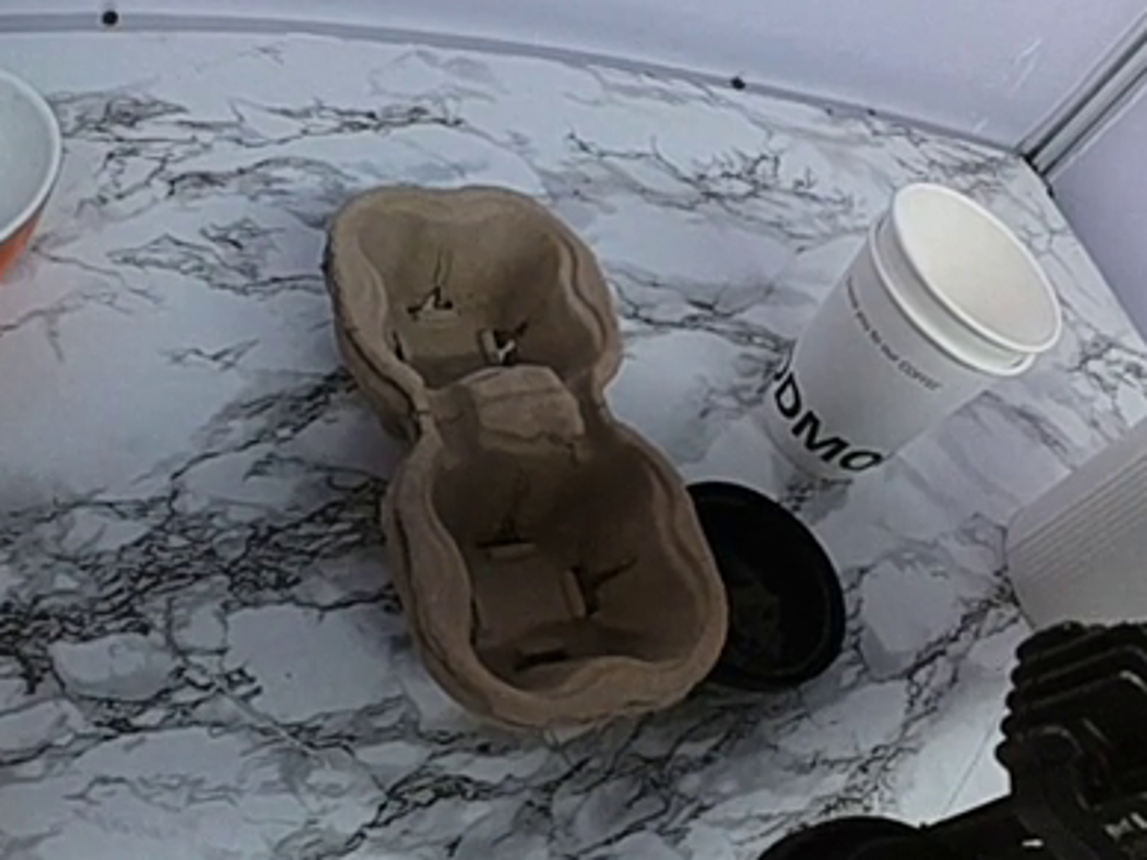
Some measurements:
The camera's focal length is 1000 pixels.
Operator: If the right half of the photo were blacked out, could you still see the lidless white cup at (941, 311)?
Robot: no
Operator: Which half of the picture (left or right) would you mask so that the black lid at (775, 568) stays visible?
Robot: left
